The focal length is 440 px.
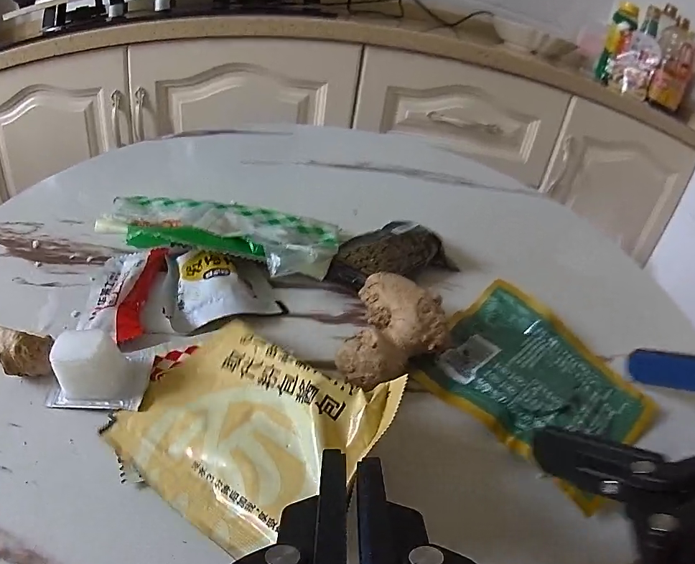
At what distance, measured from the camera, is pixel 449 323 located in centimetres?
25.6

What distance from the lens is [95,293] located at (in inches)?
9.98

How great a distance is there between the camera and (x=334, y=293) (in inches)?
10.90

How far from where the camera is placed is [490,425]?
212mm

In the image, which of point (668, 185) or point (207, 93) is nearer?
point (207, 93)

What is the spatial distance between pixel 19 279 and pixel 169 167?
18.1cm

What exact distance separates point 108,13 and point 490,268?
96.7 centimetres

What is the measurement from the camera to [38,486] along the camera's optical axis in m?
0.154

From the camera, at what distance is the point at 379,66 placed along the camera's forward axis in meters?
0.763

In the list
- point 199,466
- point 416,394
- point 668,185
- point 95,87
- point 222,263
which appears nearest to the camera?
point 199,466

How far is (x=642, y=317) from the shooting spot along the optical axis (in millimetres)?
310

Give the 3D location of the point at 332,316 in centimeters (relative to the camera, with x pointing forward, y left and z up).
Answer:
(26.1, 0.9, -1.9)

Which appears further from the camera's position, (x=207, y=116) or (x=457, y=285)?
(x=207, y=116)

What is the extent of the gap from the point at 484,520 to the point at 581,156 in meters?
0.913

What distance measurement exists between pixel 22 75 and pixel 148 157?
0.595 metres

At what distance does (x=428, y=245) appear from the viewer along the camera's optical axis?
0.309 metres

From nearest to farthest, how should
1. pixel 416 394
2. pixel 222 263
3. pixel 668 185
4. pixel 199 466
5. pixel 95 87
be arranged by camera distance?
pixel 199 466
pixel 416 394
pixel 222 263
pixel 95 87
pixel 668 185

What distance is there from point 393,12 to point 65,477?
1.299m

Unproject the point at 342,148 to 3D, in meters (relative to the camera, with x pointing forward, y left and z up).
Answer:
(0.460, 0.005, 0.137)

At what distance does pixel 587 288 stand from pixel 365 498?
0.297 m

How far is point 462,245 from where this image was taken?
0.344 meters

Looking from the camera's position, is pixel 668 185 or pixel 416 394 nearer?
pixel 416 394

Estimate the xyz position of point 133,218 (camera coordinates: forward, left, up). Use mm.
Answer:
(289, 144, 47)
